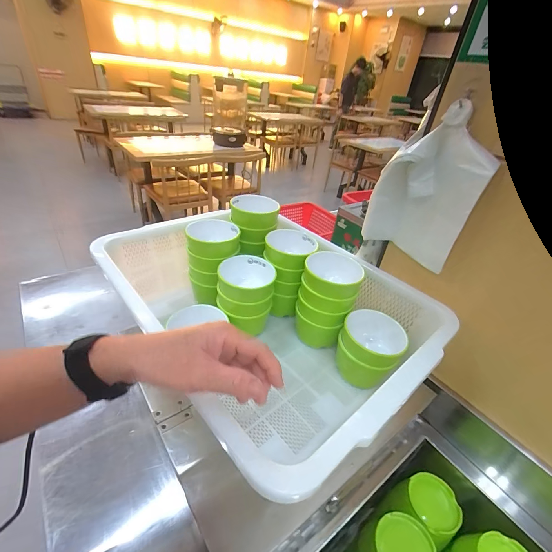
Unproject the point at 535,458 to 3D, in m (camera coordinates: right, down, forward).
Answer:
(0.435, 0.306, 0.498)

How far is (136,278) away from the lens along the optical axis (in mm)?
631

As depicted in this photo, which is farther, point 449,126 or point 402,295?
point 402,295

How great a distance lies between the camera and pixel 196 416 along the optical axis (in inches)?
18.54

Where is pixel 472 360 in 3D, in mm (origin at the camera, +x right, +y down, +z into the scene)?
(359, 154, 544)

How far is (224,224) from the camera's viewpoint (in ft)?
2.083

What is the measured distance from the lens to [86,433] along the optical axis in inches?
20.40

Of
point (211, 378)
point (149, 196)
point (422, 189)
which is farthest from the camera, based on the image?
point (149, 196)

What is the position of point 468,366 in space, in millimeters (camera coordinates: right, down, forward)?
(355, 167, 549)

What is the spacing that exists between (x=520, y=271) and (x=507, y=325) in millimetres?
95

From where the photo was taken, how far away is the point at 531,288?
1.540ft

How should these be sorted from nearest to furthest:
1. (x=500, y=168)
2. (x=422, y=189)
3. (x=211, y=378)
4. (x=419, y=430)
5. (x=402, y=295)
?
(x=211, y=378) < (x=500, y=168) < (x=422, y=189) < (x=402, y=295) < (x=419, y=430)

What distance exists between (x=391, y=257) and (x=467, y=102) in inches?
10.84

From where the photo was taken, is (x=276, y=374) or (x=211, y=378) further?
(x=276, y=374)

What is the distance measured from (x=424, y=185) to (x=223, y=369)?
42.6cm

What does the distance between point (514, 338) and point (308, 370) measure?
1.153ft

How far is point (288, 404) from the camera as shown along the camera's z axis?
0.497m

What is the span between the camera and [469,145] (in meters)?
0.419

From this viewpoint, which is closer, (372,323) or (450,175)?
(450,175)

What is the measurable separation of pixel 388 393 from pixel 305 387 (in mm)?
206

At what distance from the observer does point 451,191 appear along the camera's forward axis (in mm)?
442

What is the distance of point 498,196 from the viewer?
435 mm

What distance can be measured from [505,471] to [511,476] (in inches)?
0.49
